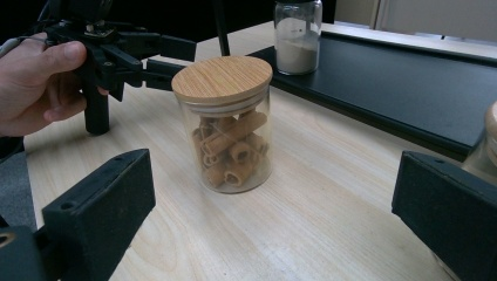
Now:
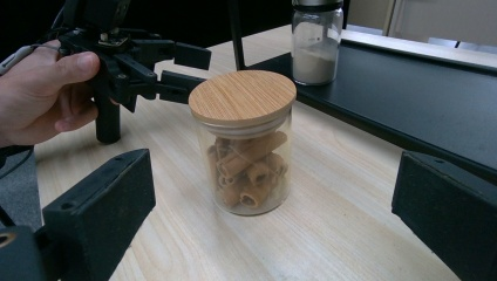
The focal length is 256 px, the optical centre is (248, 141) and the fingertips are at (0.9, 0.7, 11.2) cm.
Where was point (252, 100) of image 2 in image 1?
[231, 80]
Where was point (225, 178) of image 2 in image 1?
[209, 157]
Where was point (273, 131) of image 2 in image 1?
[253, 110]
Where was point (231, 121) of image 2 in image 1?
[210, 98]
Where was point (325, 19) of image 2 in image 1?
[305, 10]
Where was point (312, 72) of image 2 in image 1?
[295, 62]
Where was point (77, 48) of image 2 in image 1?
[64, 39]
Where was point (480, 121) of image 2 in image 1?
[451, 102]
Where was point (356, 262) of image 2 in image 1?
[332, 229]
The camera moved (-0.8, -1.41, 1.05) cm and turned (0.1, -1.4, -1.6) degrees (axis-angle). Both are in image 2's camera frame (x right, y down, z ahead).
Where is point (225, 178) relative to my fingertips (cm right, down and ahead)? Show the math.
Same point in image 1: (209, 157)
Lens distortion: small
Without the rotation = (209, 157) rotated by (-0.1, 1.4, 1.6) degrees = (215, 156)
Shift in y = 156 − 178 = -22 px
Pixels from centre = 156 − 141 = 15 px
Depth = (focal length × move down − pixels from centre × move ahead) ÷ shift = (256 × (-1.41) − 15 × 1.05) ÷ (-22) = (-360.96 − 15.75) ÷ (-22) = -376.71 ÷ (-22) = 17.1 cm
Right of the camera = (x − centre x) × depth ÷ focal length = (225 − 248) × 17.1 ÷ 256 = -1.5 cm
Down from the camera = (y − centre y) × depth ÷ focal length = (178 − 141) × 17.1 ÷ 256 = 2.5 cm
From the fingertips = (right, down, depth) − fingertips = (-1.5, 2.5, 17.1) − (0.9, 0.7, 11.2) = (-2.4, 1.8, 5.9) cm
Is that point where the fingertips would close? no
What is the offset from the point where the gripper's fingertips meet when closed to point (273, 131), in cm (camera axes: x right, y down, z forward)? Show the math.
Same point in image 1: (253, 110)
Lens distortion: small
Without the rotation = (253, 110) rotated by (-0.1, 1.4, 1.6) degrees = (260, 111)
Shift in y = 111 − 131 = -20 px
Pixels from centre = 111 − 141 = -30 px
Depth = (focal length × move down − pixels from centre × move ahead) ÷ shift = (256 × (-1.41) − (-30) × 1.05) ÷ (-20) = (-360.96 − (-31.5)) ÷ (-20) = -329.46 ÷ (-20) = 16.5 cm
Right of the camera = (x − centre x) × depth ÷ focal length = (273 − 248) × 16.5 ÷ 256 = 1.6 cm
Down from the camera = (y − centre y) × depth ÷ focal length = (131 − 141) × 16.5 ÷ 256 = -0.6 cm
From the fingertips = (right, down, depth) − fingertips = (1.6, -0.6, 16.5) − (0.9, 0.7, 11.2) = (0.7, -1.3, 5.3) cm
Is that point where the fingertips would close? no
